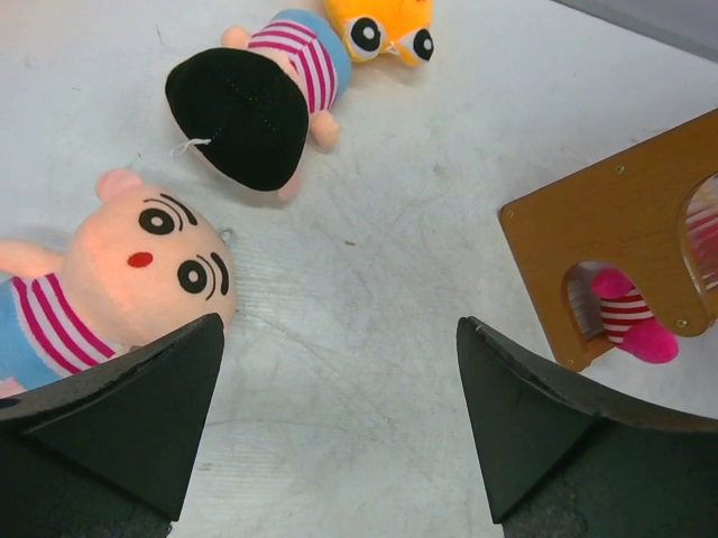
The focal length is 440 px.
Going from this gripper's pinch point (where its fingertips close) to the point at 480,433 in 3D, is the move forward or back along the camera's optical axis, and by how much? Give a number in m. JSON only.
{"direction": "back", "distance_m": 0.024}

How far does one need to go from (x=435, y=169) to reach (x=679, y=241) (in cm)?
22.8

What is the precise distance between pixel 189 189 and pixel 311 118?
0.124 metres

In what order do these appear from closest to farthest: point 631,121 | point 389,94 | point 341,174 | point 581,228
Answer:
point 581,228 < point 341,174 < point 389,94 < point 631,121

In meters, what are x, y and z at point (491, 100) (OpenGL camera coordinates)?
(0.153, 0.197, -0.498)

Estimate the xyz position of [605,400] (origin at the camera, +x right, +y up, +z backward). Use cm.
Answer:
(4.5, -2.3, -7.8)

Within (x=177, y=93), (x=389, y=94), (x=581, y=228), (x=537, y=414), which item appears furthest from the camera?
(x=389, y=94)

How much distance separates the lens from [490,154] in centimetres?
48.7

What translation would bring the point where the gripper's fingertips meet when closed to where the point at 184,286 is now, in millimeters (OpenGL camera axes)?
(-107, 9, -136)

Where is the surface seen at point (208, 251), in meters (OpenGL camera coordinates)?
(-0.103, 0.016, -0.307)

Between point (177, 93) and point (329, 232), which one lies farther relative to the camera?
point (329, 232)

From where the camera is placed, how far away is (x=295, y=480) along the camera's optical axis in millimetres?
380

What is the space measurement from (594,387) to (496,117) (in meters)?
0.468

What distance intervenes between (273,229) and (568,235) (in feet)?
0.882

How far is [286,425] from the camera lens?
38.5cm

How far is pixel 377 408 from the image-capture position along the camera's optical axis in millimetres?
411

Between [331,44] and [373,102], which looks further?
[373,102]

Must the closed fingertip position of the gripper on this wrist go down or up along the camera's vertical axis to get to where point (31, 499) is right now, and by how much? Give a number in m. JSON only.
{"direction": "down", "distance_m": 0.016}

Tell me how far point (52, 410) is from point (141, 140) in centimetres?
36.5

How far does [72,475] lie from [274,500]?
0.342 m

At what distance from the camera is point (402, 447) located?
41.3 centimetres

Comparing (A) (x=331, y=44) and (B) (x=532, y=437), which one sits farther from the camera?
(A) (x=331, y=44)

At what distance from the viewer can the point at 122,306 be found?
27.3 centimetres

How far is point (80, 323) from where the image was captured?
282 millimetres

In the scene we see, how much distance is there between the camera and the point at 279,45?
0.351m

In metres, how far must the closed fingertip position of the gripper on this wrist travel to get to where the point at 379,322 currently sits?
0.276

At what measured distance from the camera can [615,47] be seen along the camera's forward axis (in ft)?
1.868
